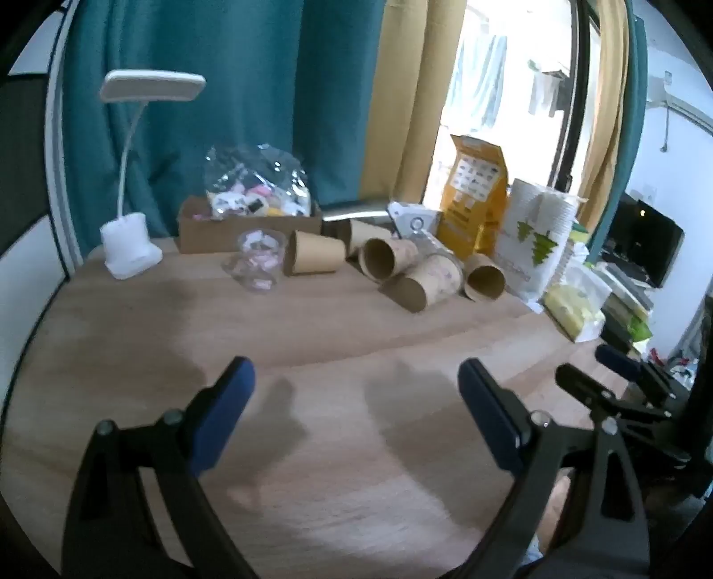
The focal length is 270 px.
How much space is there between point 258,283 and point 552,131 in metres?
2.176

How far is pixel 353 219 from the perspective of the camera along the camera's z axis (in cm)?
46.3

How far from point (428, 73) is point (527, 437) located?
576 millimetres

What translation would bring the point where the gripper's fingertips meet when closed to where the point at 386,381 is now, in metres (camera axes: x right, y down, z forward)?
(0.035, 0.061, 0.146)

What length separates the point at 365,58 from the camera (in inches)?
13.13

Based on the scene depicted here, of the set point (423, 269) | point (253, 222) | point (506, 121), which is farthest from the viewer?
point (506, 121)

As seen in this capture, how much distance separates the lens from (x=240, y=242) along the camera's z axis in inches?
13.15

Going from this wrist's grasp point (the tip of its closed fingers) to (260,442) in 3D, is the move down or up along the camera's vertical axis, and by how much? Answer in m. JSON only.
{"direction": "down", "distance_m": 0.093}

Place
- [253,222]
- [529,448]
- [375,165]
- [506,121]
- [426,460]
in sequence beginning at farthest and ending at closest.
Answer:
[506,121], [375,165], [253,222], [426,460], [529,448]

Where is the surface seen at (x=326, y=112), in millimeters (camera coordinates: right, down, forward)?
(-50, -322, 416)

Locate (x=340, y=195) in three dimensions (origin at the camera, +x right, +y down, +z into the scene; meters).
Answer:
(-0.027, -0.192, 0.525)

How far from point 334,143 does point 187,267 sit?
1.107ft

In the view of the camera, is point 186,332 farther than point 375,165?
No

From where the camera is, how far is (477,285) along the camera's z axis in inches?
17.87

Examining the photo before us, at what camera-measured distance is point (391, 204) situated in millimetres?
517

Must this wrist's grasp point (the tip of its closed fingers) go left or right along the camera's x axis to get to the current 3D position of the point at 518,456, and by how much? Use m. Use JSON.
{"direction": "right", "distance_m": 0.049}

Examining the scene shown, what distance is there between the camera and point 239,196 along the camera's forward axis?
40.5cm

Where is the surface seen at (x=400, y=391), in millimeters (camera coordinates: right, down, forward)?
(48, 104, 268)

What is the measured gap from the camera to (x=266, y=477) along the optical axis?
0.171 meters

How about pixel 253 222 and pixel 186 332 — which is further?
pixel 253 222

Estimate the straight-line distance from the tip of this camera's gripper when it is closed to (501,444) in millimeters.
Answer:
79

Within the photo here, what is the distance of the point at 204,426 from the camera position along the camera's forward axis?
2.67 inches

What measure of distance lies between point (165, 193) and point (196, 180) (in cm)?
7.2

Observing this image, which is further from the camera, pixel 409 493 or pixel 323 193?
pixel 323 193

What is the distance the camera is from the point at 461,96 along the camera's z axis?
128.7 cm

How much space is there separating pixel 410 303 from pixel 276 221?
0.837 feet

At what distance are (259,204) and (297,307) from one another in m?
0.200
